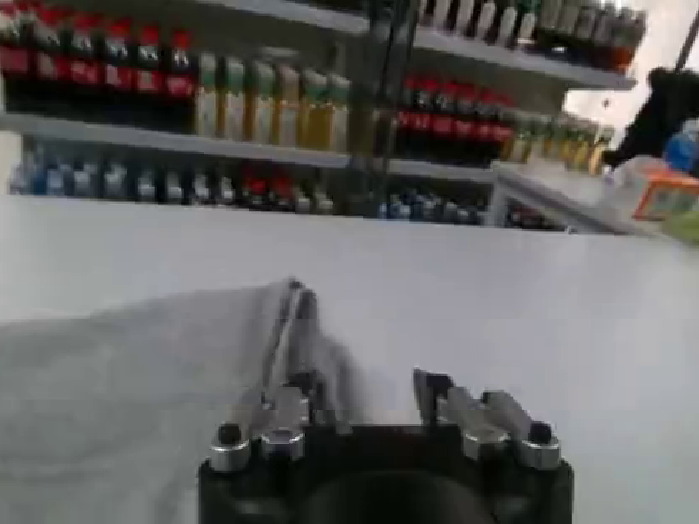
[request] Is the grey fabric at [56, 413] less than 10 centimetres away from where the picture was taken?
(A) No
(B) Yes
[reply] A
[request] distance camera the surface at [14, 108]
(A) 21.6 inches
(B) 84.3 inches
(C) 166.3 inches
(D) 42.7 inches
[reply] D
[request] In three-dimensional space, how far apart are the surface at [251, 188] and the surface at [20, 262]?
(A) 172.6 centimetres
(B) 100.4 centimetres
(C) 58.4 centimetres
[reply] B
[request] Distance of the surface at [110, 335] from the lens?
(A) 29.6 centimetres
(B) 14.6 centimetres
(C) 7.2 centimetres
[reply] A
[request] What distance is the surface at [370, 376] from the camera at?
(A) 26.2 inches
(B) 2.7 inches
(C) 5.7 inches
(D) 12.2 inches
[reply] D
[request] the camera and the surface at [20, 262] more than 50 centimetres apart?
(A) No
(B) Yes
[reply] A
